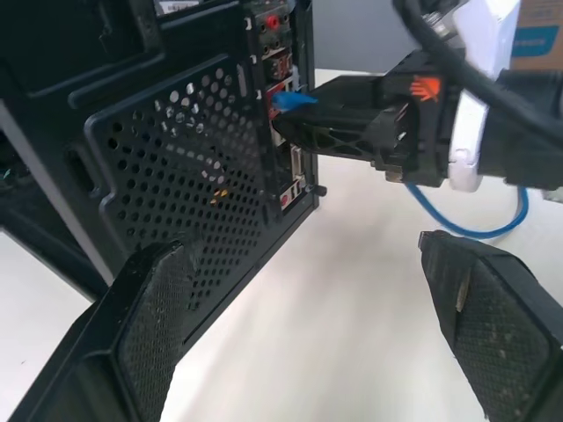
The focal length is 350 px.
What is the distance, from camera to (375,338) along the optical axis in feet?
0.746

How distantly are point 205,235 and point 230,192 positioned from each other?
0.104ft

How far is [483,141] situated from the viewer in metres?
0.143

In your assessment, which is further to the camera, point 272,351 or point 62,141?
point 272,351

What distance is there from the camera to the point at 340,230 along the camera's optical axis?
307 millimetres

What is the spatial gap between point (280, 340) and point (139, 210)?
130 mm

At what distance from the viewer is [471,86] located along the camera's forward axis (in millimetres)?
106

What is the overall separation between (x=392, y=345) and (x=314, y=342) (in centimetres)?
5.1

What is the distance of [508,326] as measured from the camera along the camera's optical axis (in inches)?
2.51

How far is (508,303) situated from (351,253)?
0.736 feet

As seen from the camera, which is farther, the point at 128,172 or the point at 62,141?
the point at 128,172

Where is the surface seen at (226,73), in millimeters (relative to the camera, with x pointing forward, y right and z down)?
(186, -30, -75)

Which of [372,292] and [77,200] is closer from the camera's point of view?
[77,200]

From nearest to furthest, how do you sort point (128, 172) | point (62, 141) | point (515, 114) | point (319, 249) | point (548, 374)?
point (548, 374) → point (515, 114) → point (62, 141) → point (128, 172) → point (319, 249)

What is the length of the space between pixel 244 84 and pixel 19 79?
4.45 inches

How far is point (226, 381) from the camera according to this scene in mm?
218

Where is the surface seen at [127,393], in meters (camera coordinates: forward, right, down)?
(0.061, -0.027, 0.032)

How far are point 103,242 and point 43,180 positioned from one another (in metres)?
0.037

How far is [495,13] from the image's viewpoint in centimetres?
11.6

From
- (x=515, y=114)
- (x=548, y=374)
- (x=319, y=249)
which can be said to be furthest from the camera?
(x=319, y=249)

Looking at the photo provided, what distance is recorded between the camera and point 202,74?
0.172m

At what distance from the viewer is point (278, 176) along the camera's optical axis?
0.263 meters

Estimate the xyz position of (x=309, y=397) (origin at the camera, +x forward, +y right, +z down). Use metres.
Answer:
(0.204, 0.016, 0.111)
